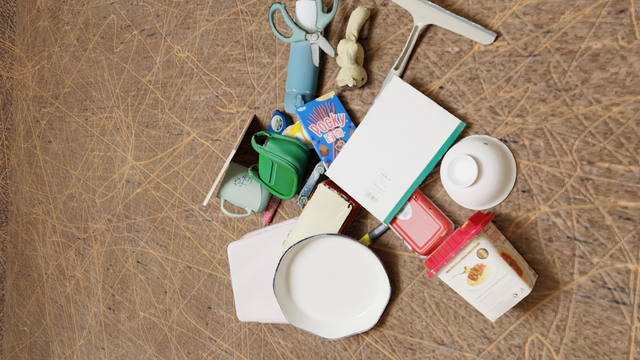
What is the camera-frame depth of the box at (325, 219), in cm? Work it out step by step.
Edges: (329, 179), (283, 252)
Actual size parallel to the image plane ~ 16.3 cm
Size in the image = sqrt((329 - 283)**2 + (252 - 179)**2) = 86 px
Focal length ~ 460 px
Depth = focal length * actual size / size in the image = 460 * 16.3 / 86 = 87.2 cm
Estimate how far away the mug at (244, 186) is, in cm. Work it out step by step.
Edges: (247, 168), (226, 215)
Actual size parallel to the image plane ~ 11.0 cm
Size in the image = sqrt((247 - 226)**2 + (215 - 168)**2) = 51 px
Depth = focal length * actual size / size in the image = 460 * 11.0 / 51 = 99.2 cm
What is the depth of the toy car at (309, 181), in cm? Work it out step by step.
Edges: (323, 163), (298, 206)
Actual size parallel to the image plane ~ 9.7 cm
Size in the image = sqrt((323 - 298)**2 + (206 - 163)**2) = 50 px
Depth = focal length * actual size / size in the image = 460 * 9.7 / 50 = 89.2 cm
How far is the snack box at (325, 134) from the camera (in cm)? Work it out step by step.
Edges: (296, 108), (328, 167)
Actual size parallel to the image plane ~ 12.7 cm
Size in the image = sqrt((328 - 296)**2 + (167 - 108)**2) = 67 px
Depth = focal length * actual size / size in the image = 460 * 12.7 / 67 = 87.2 cm
